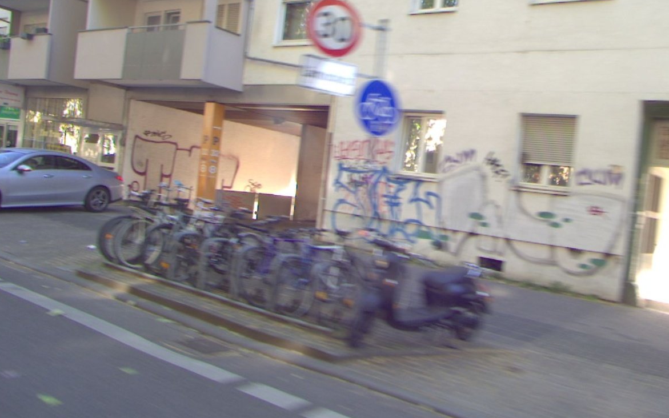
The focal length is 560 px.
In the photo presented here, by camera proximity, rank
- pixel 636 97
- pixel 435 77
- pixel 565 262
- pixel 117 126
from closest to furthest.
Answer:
1. pixel 636 97
2. pixel 565 262
3. pixel 435 77
4. pixel 117 126

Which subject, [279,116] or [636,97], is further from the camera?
[279,116]

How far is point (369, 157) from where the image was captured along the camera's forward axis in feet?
41.5

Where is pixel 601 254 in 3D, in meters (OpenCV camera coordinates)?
(4.68, 0.77, 9.38)

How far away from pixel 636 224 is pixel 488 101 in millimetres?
3569

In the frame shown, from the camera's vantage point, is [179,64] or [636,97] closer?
[636,97]

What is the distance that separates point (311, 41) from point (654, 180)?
7.42 metres

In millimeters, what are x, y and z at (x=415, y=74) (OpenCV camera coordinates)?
(1736, -2771, 11916)

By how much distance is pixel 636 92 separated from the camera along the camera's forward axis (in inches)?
355

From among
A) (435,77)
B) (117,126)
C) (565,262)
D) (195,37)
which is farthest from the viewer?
(117,126)

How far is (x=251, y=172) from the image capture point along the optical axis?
23059mm

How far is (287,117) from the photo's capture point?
17.5 m

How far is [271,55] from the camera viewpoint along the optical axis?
15.0 metres

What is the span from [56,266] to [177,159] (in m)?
12.1

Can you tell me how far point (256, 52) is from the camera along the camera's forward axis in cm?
1533

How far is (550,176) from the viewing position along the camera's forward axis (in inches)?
402

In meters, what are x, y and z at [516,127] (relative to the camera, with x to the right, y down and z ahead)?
(3.49, -1.50, 10.43)

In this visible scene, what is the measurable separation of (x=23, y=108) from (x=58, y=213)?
10.5 metres

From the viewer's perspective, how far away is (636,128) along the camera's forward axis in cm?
900

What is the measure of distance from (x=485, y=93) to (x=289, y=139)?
14432 millimetres

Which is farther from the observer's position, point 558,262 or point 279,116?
point 279,116

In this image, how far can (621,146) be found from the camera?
361 inches

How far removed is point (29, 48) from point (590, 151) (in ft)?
59.5
